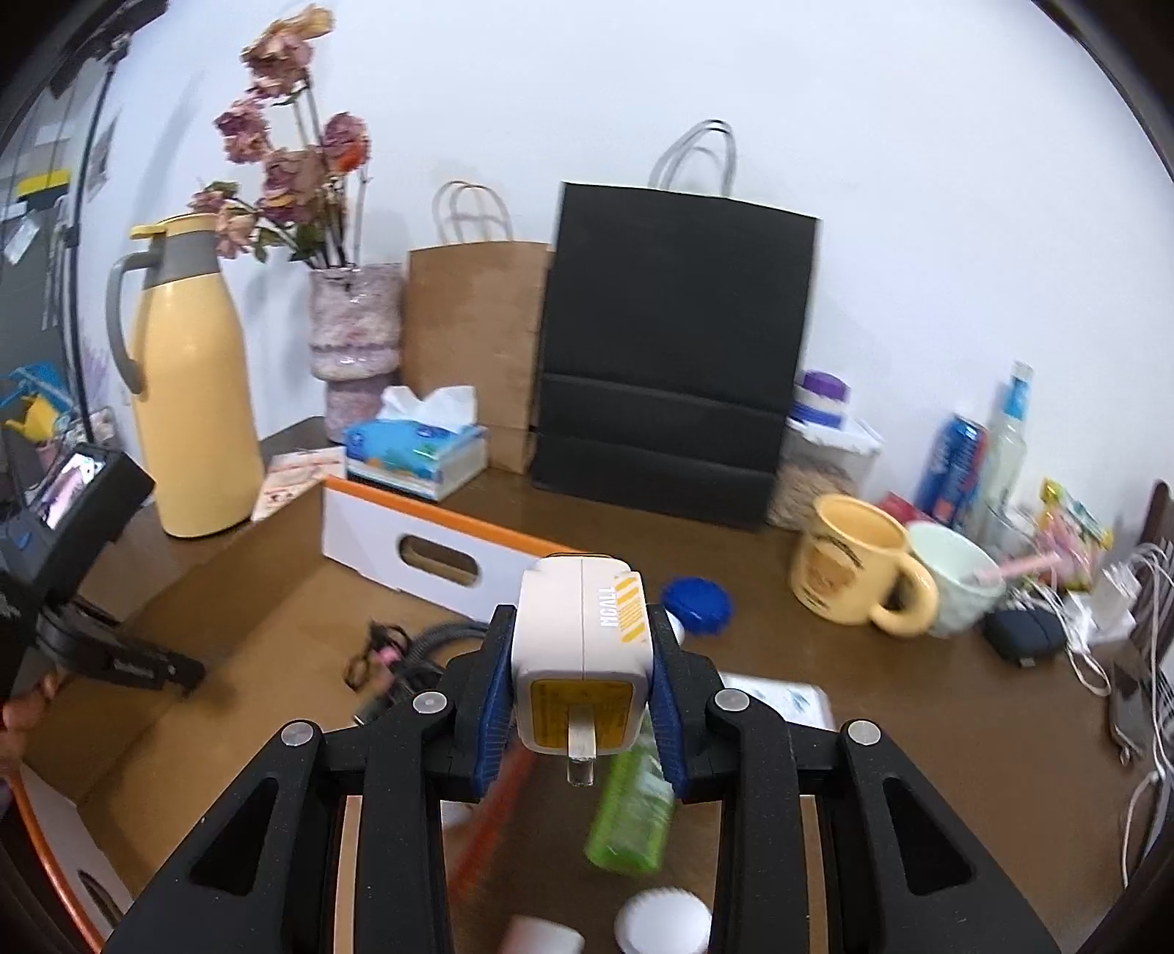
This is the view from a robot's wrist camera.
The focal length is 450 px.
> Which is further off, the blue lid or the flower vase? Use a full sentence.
In terms of distance to the camera, between the blue lid and the flower vase the larger belongs to the flower vase.
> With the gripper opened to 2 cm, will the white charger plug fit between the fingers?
no
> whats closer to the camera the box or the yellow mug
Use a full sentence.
Weighing the box against the yellow mug for camera distance, the nearer is the box.
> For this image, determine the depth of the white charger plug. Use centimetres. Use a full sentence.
Seen from the camera, the white charger plug lies at a depth of 9.6 cm.
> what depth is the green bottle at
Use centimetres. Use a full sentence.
The z-distance from the camera to the green bottle is 16.2 cm.
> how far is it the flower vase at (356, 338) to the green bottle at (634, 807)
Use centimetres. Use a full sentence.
The distance from the flower vase to the green bottle is 54.5 cm.
